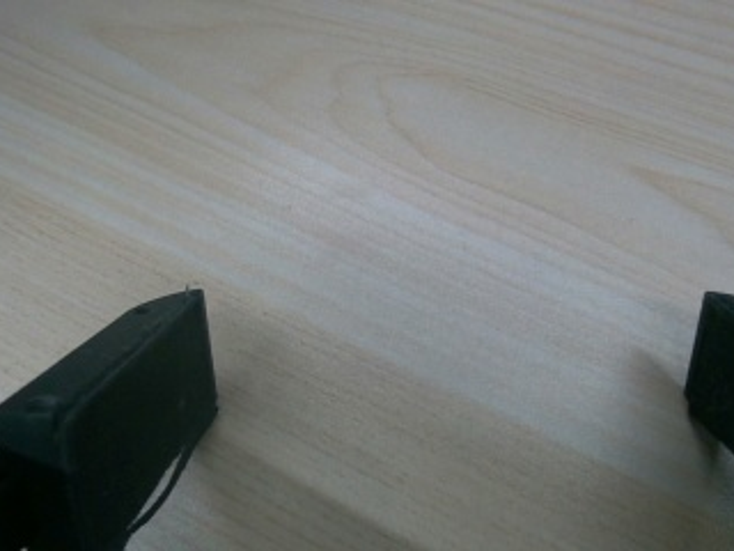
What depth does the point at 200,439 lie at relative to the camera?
9.8cm

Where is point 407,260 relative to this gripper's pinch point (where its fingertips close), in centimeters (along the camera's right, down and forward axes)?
(-0.8, -1.0, 0.1)

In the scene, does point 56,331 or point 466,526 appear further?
point 56,331

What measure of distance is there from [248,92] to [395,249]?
0.064 meters

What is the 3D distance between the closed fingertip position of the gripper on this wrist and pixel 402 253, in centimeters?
1.5

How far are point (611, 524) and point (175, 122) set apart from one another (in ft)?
0.450

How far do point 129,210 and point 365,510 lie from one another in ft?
0.290

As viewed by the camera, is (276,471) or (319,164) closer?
(276,471)

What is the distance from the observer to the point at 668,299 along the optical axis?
0.339ft

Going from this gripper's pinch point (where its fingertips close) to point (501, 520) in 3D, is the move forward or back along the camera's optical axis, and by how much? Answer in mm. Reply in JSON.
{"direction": "back", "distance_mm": 24}

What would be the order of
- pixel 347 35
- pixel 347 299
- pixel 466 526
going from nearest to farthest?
pixel 466 526
pixel 347 299
pixel 347 35

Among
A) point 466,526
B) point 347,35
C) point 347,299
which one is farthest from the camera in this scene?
point 347,35

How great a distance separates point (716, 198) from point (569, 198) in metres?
0.036

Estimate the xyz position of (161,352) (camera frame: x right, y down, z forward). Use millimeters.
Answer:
(-27, 10, 69)

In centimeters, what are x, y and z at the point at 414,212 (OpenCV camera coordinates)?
(1.1, -1.5, 11.8)

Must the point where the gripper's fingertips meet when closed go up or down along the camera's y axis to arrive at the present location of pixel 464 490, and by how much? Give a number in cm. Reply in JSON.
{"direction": "down", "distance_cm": 3.3}

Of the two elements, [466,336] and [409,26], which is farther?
[409,26]

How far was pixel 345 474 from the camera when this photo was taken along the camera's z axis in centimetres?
9.3

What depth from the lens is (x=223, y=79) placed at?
0.143m

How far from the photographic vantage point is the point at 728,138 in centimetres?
12.1

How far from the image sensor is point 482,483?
0.090 m

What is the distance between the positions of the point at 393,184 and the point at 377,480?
67 millimetres

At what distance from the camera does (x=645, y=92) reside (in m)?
0.130

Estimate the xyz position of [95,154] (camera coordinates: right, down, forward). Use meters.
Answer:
(-0.070, -0.031, 0.134)

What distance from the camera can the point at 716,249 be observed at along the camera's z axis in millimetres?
108

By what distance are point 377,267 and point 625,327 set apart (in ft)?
0.180

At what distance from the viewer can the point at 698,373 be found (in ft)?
0.272
